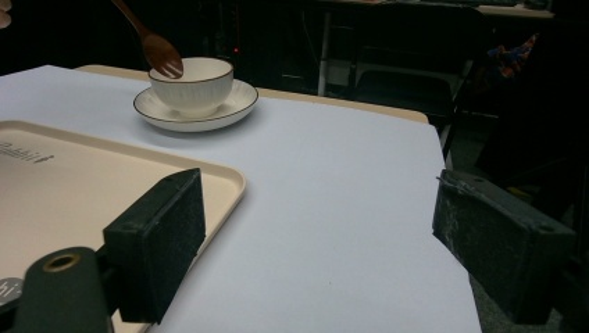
Give me the range from the camera to the point at [425, 132].
That's 45.0cm.
At what distance from the camera does the point at [259, 222] appear?
Around 28.4cm.
Of the point at [103, 77] and the point at [199, 278], which has the smaller depth?
The point at [199, 278].
please estimate depth for the point at [517, 56]
Approximately 142.4cm.
